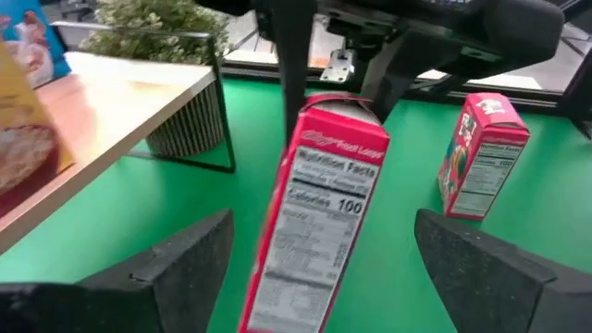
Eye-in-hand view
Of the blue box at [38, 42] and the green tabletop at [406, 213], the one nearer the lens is the blue box.
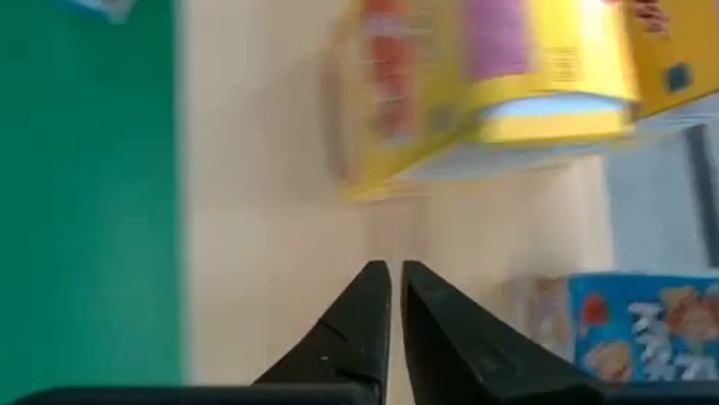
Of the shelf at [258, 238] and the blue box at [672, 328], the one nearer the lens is the blue box.
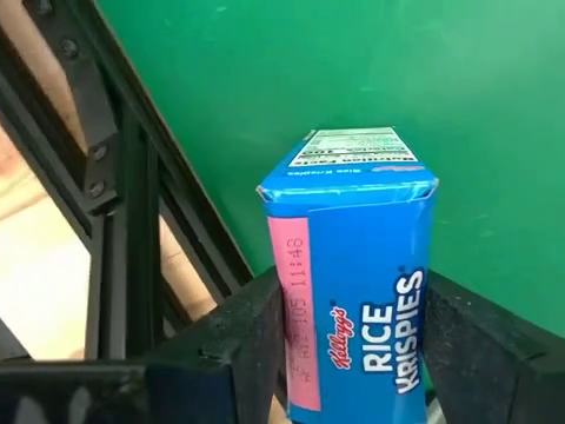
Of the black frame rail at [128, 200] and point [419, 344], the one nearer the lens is point [419, 344].
